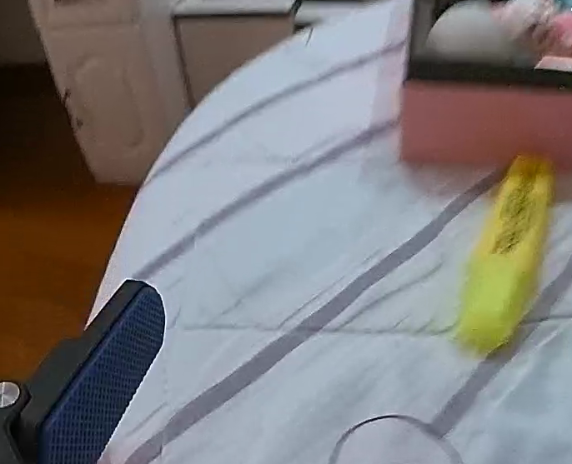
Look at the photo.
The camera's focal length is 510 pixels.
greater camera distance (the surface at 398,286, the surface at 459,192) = The surface at 459,192.
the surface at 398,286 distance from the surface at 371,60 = 18.2 cm.
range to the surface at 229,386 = 17.5 cm.
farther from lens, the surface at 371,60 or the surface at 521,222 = The surface at 371,60.
